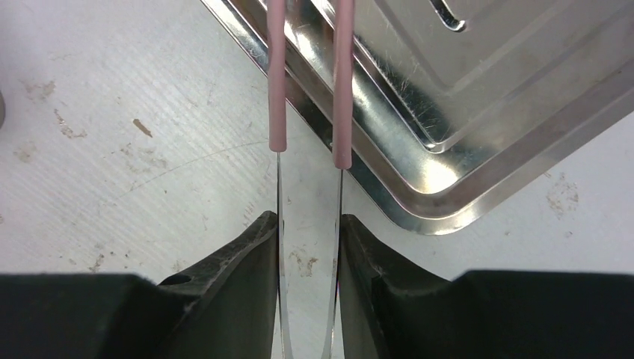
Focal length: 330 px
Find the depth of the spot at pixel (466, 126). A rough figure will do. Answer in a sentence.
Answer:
The spot at pixel (466, 126) has a depth from the camera of 18 centimeters.
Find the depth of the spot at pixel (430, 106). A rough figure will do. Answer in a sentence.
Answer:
The spot at pixel (430, 106) has a depth from the camera of 17 centimeters.
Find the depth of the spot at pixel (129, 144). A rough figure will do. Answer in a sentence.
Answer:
The spot at pixel (129, 144) has a depth from the camera of 18 centimeters.
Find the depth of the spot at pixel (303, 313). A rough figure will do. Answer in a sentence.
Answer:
The spot at pixel (303, 313) has a depth from the camera of 22 centimeters.
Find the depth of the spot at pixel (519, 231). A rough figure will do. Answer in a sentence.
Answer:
The spot at pixel (519, 231) has a depth from the camera of 20 centimeters.
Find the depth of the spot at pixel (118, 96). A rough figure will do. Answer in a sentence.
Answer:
The spot at pixel (118, 96) has a depth from the camera of 17 centimeters.
